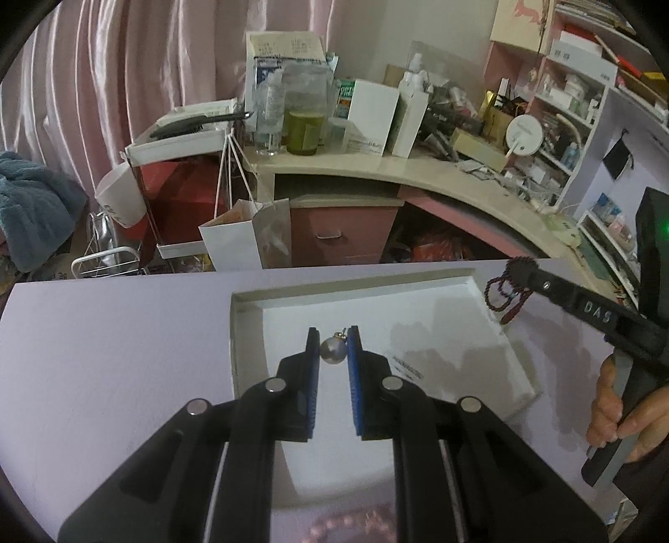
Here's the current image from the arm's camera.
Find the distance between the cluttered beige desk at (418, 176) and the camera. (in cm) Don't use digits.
Fifty-eight centimetres.
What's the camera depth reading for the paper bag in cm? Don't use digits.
Forty-seven centimetres.
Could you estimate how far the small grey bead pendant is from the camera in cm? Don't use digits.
Twelve centimetres.
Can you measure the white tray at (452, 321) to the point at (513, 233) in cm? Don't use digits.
Fifty-two centimetres.
